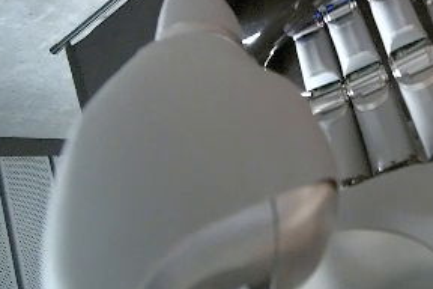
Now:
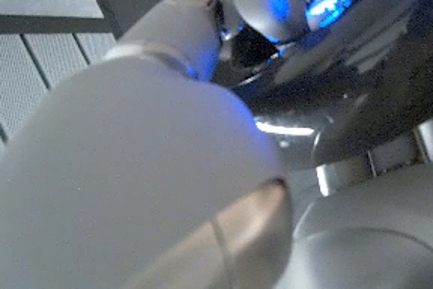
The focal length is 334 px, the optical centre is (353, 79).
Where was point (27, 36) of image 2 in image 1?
[0, 158]
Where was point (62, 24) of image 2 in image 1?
[40, 146]
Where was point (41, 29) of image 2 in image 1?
[18, 151]
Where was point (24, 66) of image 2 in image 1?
out of view
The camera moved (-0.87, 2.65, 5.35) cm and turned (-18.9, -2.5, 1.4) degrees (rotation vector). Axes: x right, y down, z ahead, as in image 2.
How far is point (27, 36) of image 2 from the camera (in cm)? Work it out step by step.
In image 1: (0, 158)
Lens distortion: small, but non-square pixels can throw off triangulation
Depth by eye: about 133.6 cm
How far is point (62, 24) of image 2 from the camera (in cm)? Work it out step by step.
In image 1: (40, 146)
Lens distortion: small, but non-square pixels can throw off triangulation
Depth by eye: about 147.9 cm
